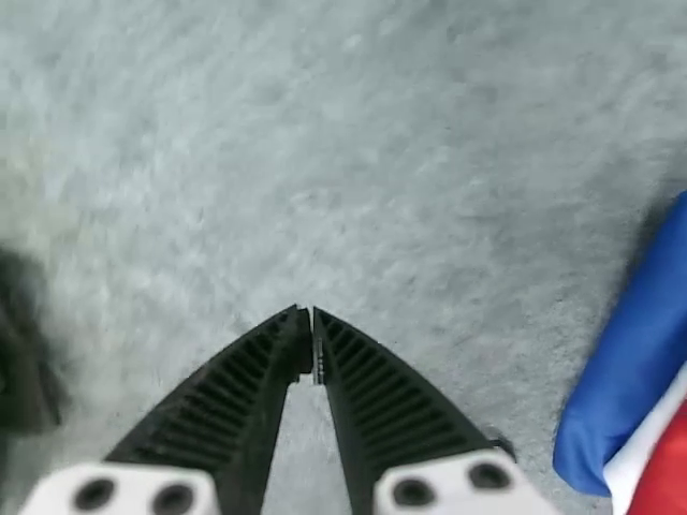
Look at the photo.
the point at 492,214 distance from viewpoint - 20.9 centimeters.
shallower of the point at 94,273 and the point at 662,138 - The point at 662,138.
the point at 186,172 observed depth - 21.5 centimeters.
the point at 82,216 range from camera - 22.8 centimeters.
